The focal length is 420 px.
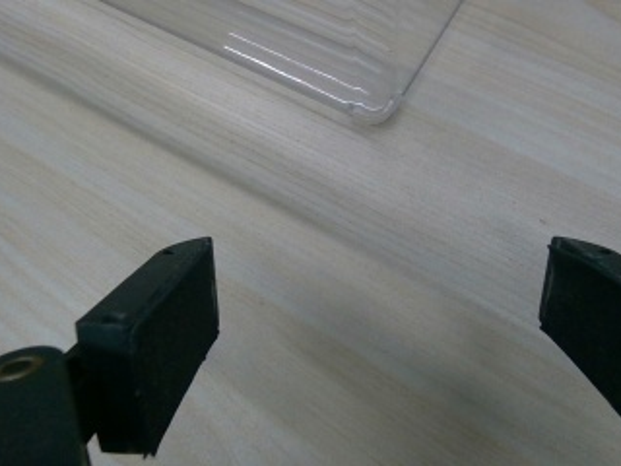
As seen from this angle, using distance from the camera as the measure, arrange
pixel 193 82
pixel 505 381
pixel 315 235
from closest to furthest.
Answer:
1. pixel 505 381
2. pixel 315 235
3. pixel 193 82

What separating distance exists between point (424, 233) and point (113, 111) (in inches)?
4.81

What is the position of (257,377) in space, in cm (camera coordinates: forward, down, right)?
(12.5, 4.3, -1.5)

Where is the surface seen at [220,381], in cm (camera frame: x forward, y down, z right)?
(12.7, 4.4, -2.6)

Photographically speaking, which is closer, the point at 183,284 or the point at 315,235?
the point at 183,284

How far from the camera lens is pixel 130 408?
67mm

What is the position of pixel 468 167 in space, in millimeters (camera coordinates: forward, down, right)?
(133, -21, 51)

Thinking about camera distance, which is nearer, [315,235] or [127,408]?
[127,408]

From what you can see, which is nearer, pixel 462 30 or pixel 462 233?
pixel 462 233

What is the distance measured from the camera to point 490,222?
0.127 metres

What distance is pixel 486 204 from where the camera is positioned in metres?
0.128

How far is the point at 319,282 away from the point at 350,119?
58 millimetres

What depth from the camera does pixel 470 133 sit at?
136 mm

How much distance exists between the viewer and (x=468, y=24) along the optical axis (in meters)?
0.149

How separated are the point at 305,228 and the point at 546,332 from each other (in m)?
0.076

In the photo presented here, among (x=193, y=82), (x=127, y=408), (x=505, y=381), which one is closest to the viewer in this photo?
(x=127, y=408)

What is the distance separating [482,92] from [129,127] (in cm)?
12.7

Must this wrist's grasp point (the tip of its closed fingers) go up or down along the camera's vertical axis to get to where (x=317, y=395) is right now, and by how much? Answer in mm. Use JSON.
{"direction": "down", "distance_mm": 38}

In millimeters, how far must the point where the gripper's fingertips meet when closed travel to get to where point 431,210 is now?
33

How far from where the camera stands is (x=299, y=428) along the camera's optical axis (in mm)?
119

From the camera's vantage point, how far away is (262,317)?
0.130 meters

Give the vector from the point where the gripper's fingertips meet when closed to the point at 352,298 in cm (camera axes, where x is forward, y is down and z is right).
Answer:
(1.6, 1.1, -0.5)

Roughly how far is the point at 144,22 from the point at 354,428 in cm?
16.9

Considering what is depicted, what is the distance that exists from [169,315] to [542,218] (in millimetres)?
109

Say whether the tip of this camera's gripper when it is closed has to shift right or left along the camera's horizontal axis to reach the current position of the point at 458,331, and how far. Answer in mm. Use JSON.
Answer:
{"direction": "right", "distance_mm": 26}

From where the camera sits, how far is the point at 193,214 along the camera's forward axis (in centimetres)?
14.4

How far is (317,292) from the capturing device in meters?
0.129
